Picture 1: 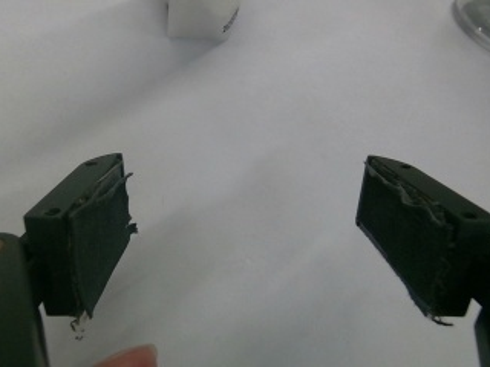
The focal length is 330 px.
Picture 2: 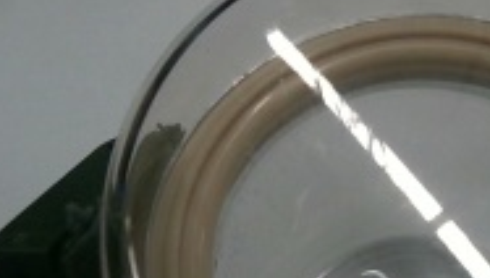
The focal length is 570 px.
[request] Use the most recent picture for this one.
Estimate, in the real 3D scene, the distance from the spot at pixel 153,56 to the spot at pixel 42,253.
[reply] Somewhere around 6.9 inches.
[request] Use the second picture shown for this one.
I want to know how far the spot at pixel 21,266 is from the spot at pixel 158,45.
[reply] About 7.1 inches, straight-line.
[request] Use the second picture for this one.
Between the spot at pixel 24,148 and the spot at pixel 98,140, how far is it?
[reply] Around 1.0 inches, point to point.
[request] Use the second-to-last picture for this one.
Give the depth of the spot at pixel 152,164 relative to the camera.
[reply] The camera is 5.6 inches from the spot at pixel 152,164.
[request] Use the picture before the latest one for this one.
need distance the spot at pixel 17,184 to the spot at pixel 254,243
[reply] ~3.8 inches
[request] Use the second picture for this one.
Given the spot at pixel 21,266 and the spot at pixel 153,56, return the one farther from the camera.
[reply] Farther: the spot at pixel 153,56
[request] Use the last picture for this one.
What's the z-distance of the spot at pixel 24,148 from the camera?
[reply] The depth is 8.9 inches.
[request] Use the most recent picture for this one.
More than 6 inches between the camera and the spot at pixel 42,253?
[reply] nope
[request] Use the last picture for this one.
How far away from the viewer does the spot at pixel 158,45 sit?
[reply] Roughly 9.4 inches from the viewpoint.
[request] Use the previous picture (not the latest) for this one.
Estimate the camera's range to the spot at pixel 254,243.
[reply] The spot at pixel 254,243 sits about 5.4 inches away.
